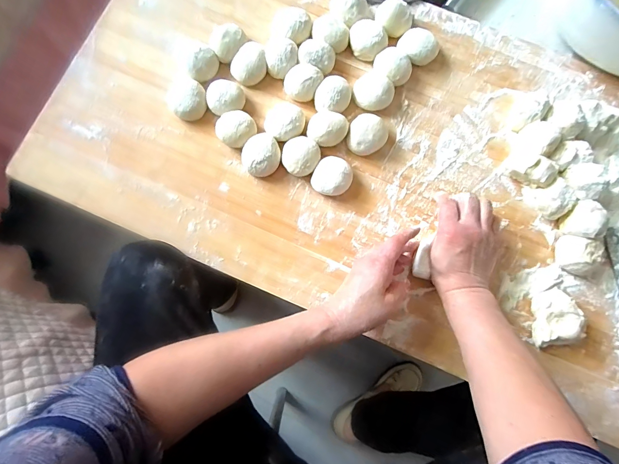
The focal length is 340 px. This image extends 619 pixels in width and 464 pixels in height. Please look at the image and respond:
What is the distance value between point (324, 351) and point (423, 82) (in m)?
0.68

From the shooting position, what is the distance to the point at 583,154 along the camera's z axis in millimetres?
447

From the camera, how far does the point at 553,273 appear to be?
449mm

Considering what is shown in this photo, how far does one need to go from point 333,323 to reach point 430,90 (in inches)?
14.50

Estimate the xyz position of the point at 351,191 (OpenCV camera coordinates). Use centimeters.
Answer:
(5.8, -5.5, 47.0)

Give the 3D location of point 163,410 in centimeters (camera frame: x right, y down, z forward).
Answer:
(-13.2, 16.2, 30.8)

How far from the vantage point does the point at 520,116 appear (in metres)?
0.47

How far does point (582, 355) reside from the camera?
438 millimetres

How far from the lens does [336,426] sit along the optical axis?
79.6cm

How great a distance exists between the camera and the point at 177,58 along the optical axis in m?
0.51

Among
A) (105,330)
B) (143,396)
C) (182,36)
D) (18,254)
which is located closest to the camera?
(143,396)

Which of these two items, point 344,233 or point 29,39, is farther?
point 29,39

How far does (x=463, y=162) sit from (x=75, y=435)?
512 millimetres

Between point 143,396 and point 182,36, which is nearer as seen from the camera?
point 143,396

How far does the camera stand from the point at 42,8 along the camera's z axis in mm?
636

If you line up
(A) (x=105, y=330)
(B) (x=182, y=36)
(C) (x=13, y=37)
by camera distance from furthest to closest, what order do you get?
(C) (x=13, y=37), (B) (x=182, y=36), (A) (x=105, y=330)

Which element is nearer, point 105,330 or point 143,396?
point 143,396

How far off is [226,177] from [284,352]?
0.25 metres

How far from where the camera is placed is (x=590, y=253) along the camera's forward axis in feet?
1.41

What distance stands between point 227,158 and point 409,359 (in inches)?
26.74

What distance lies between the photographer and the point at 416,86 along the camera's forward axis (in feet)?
1.62

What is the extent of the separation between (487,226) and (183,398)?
38.1 cm

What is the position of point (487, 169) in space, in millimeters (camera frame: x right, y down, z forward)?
(250, -88, 478)
